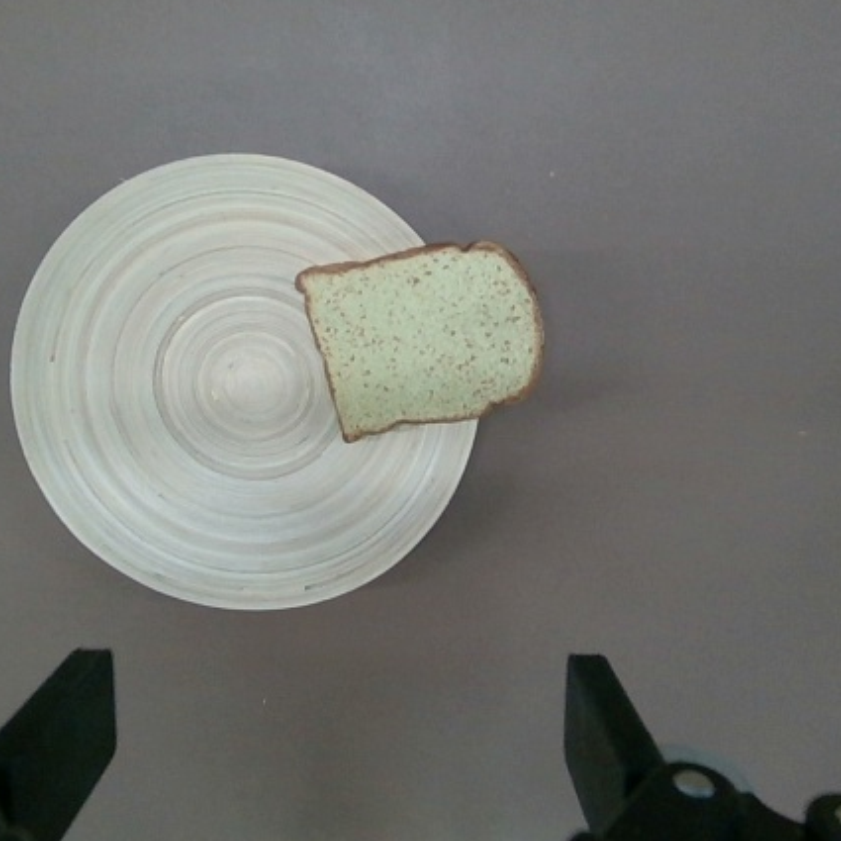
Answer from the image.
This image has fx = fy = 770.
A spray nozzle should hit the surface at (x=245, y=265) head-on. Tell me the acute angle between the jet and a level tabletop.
about 76°

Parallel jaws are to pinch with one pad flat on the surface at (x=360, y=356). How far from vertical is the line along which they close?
about 18°

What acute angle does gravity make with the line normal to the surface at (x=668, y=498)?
about 0°

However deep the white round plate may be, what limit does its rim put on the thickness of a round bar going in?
about 277 millimetres

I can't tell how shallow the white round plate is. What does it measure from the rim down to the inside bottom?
about 28 millimetres

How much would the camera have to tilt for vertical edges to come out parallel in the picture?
about 76°

